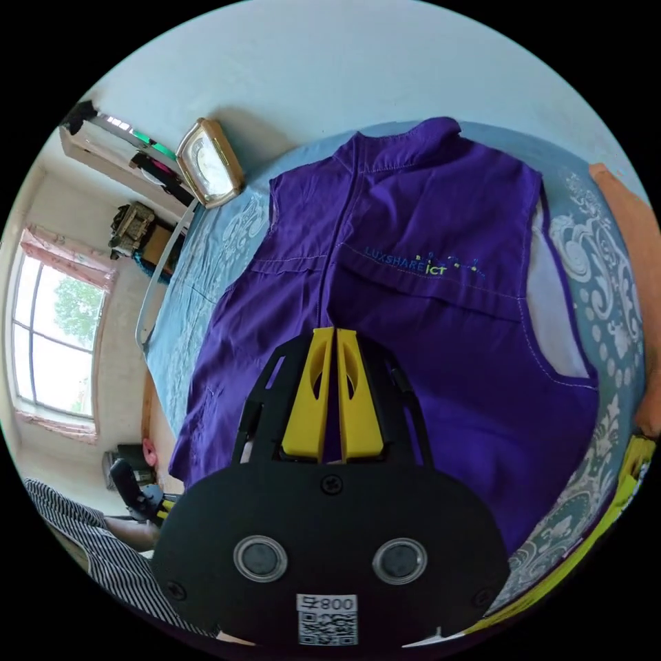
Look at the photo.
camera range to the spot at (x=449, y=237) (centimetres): 19.1
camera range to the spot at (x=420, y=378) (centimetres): 18.7
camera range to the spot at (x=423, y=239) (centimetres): 20.3
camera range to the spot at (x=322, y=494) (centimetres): 4.2
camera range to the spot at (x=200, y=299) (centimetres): 51.7
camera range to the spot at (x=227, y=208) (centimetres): 62.4
